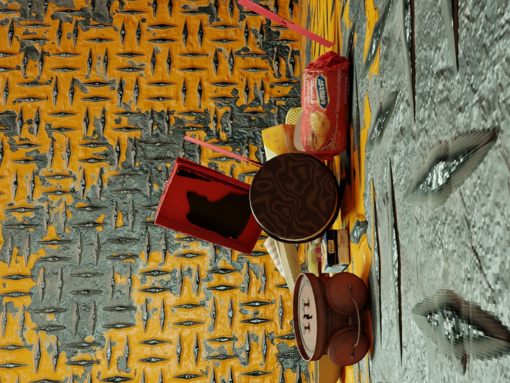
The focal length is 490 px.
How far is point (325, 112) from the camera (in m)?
0.75
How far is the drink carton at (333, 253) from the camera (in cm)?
88.0
